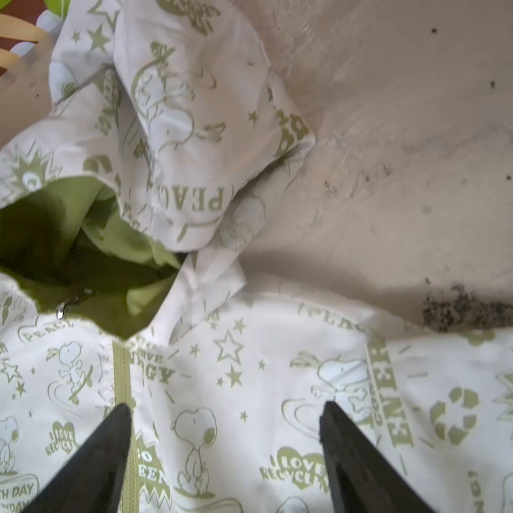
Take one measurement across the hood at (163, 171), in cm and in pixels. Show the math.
Real span ≈ 13.7 cm
Edge pixels: (49, 113), (264, 223)
Span in the image = √((264 - 49)² + (223 - 113)²) = 242 px
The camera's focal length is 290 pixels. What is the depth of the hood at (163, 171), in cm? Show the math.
Distance = focal length · real span / span in the image = 290 · 13.7 / 242 = 16.4 cm
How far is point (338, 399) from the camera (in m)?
0.19
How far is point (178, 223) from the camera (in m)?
0.15
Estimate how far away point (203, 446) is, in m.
0.22
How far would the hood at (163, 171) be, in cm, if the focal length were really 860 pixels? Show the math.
Distance = focal length · real span / span in the image = 860 · 13.7 / 242 = 48.7 cm
